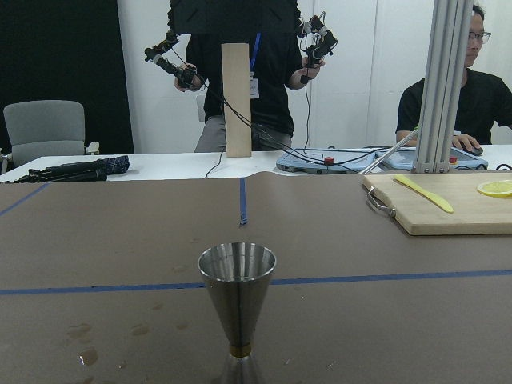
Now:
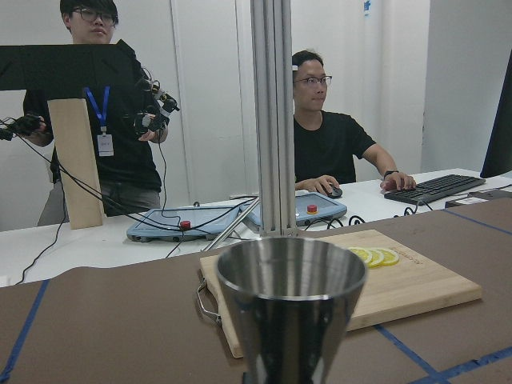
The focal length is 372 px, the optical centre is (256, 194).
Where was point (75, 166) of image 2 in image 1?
[237, 102]
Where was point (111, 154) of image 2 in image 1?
[257, 96]
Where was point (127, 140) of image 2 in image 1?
[270, 85]
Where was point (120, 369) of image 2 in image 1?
[322, 229]
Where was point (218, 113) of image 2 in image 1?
[347, 68]
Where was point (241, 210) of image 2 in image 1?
[377, 156]
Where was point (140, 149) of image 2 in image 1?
[279, 95]
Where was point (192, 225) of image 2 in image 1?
[334, 161]
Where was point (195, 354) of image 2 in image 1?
[377, 229]
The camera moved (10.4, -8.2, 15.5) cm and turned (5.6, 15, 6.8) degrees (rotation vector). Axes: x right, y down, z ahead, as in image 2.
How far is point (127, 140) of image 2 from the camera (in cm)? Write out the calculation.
Match in image 1: (270, 85)
Lens distortion: small
Corrected for the turn = (270, 85) rotated by (-5.6, -15, -6.8) degrees = (161, 126)
Parallax in x = 161 - 127 = 34 px
Pixels from centre = 161 - 256 = -95 px
Depth = (focal length * move right - pixels from centre * move ahead) / parallax = (372 * 10.4 - (-95) * 15.5) / 34 = (3868.8 - (-1472.5)) / 34 = 5341.3 / 34 = 157.1 cm
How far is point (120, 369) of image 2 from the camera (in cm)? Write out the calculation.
Match in image 1: (322, 229)
Lens distortion: small
Corrected for the turn = (322, 229) rotated by (-5.6, -15, -6.8) degrees = (230, 263)
Parallax in x = 230 - 120 = 110 px
Pixels from centre = 230 - 256 = -26 px
Depth = (focal length * move right - pixels from centre * move ahead) / parallax = (372 * 10.4 - (-26) * 15.5) / 110 = (3868.8 - (-403)) / 110 = 4271.8 / 110 = 38.8 cm
